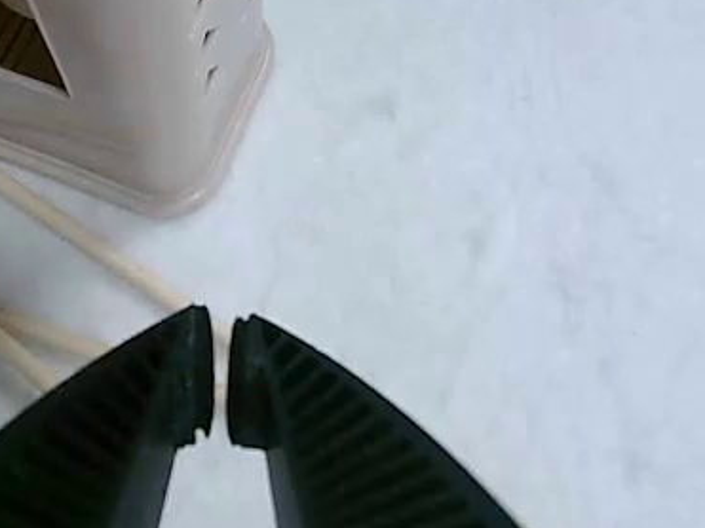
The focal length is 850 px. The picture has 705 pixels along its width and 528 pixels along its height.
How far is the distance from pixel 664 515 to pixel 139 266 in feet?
0.52

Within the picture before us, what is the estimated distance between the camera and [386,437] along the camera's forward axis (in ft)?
0.36

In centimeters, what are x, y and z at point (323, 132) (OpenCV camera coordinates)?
(-0.9, -4.2, 26.9)

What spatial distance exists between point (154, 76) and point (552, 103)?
0.14 meters

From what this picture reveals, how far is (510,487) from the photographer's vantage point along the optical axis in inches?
9.25

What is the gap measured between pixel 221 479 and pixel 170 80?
0.354ft

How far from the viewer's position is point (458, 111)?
275 millimetres

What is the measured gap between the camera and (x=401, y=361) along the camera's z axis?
9.66 inches

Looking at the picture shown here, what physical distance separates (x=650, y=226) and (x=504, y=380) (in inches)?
2.62

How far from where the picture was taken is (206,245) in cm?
25.3

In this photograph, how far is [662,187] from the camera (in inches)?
10.64

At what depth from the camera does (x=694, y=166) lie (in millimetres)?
273

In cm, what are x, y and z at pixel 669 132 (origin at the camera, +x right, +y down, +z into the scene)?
(9.8, -4.1, 27.7)

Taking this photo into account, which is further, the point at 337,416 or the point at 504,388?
the point at 504,388

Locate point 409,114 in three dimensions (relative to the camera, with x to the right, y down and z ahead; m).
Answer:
(0.018, -0.047, 0.273)

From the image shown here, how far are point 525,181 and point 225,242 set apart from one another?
0.307 ft

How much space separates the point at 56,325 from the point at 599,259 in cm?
16.0

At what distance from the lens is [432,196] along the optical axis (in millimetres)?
264

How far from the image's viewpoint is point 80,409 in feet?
0.36

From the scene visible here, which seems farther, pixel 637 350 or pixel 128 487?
pixel 637 350
